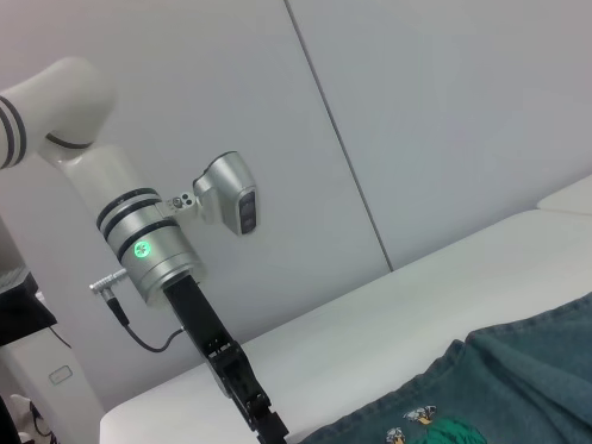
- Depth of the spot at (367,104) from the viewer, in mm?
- It's 890 mm away.
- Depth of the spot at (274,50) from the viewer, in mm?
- It's 854 mm away.
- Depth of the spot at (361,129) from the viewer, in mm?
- It's 894 mm away.
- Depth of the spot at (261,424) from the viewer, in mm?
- It's 535 mm away.
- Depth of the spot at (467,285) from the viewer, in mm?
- It's 769 mm away.
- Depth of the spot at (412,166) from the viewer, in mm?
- It's 917 mm away.
